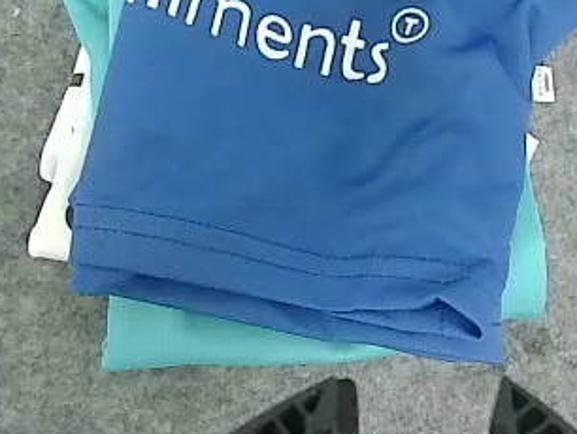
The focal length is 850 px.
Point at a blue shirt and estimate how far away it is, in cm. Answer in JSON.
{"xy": [347, 2], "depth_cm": 26.8}
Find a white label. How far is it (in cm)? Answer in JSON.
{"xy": [544, 78], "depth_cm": 31.3}
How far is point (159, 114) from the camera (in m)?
0.241
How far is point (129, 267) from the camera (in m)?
0.235
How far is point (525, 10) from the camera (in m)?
0.284
